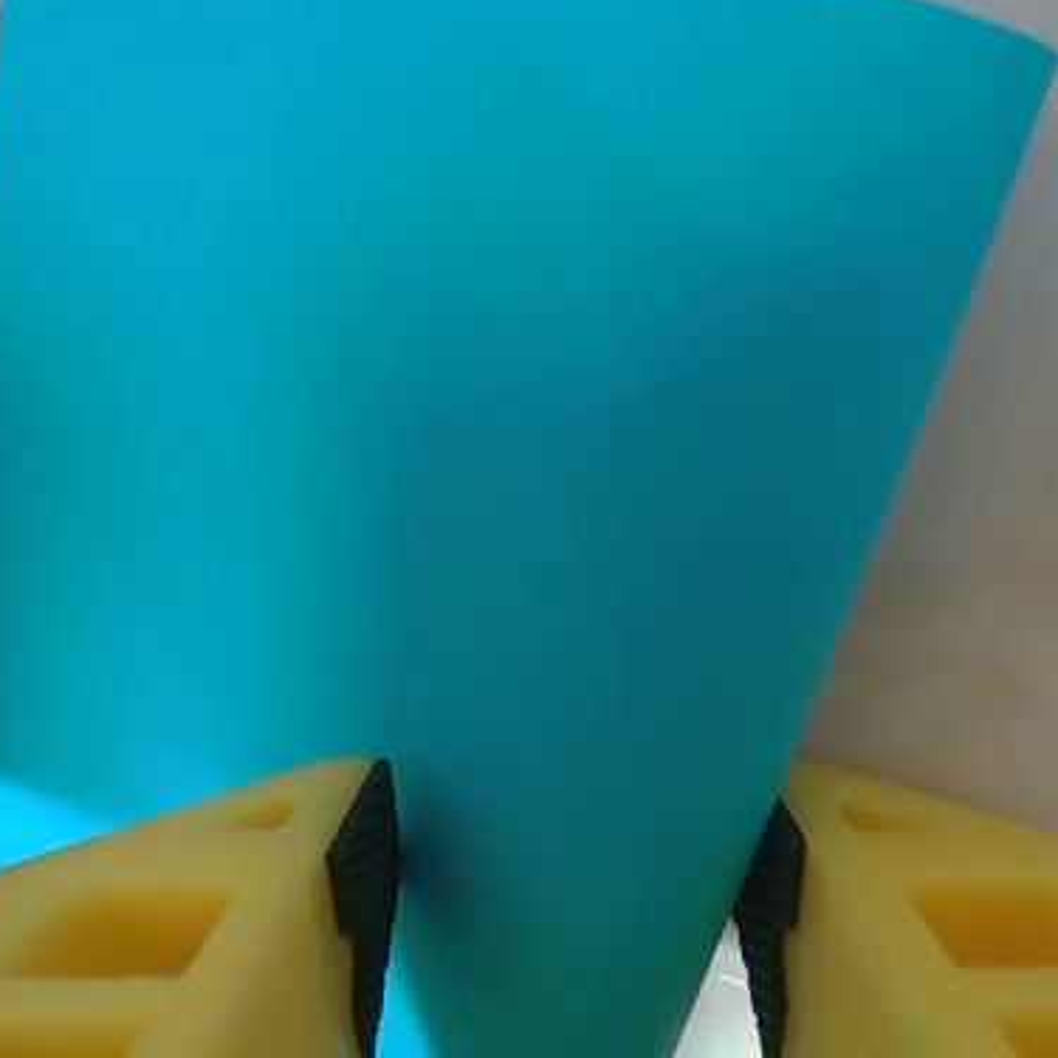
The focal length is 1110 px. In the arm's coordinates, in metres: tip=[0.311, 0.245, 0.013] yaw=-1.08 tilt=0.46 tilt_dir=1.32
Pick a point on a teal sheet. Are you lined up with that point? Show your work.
Teal sheet: at (461, 308)
Spot straight below the gripper: (572, 812)
Gap right in the picture ≈ -0.009 m
Gap up in the picture ≈ 0.042 m
Picture right, in the arm's axes = (cos(yaw), sin(yaw)) = (cos(-1.08), sin(-1.08)) = (0.471, -0.882)
Picture up, in the arm's axes = (-sin(yaw), cos(yaw)) = (0.882, 0.471)
Move = gap right × picture right + gap up × picture up = -0.009 × (0.471, -0.882) + 0.042 × (0.882, 0.471) = (0.033, 0.028) m
Goal = tip + move = (0.311, 0.245) + (0.033, 0.028) = (0.344, 0.273) m
Distance to move = √(0.033² + 0.028²) = 0.043 m
Lined up (within 0.02 m)? 0.043 ≥ 0.02, so no
